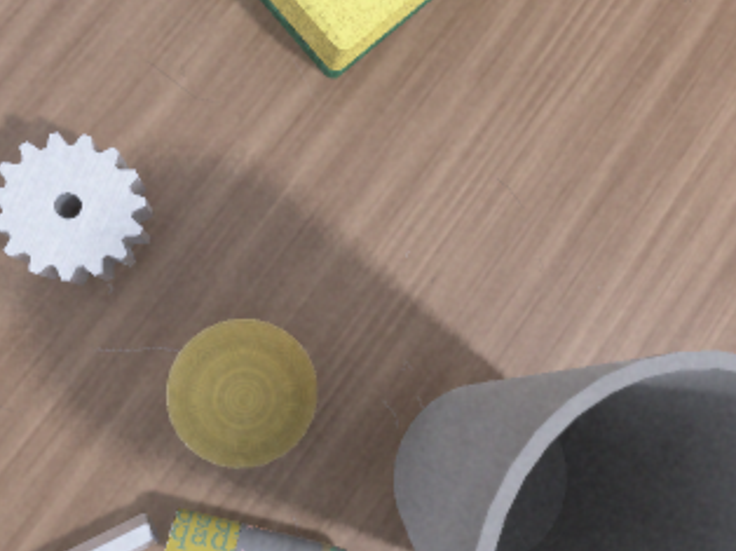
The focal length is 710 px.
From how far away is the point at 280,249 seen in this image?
21.7cm

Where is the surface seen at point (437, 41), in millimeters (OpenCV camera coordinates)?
(22, -75, 231)

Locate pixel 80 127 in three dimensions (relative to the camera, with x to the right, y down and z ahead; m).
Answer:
(-0.083, -0.043, 0.209)

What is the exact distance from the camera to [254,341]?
0.588 ft

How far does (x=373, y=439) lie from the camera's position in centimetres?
21.7

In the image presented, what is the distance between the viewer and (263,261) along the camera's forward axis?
21.5 cm

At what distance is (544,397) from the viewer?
0.415 ft

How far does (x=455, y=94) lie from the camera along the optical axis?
0.758 feet

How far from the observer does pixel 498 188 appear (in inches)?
9.09

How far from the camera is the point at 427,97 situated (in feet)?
0.752
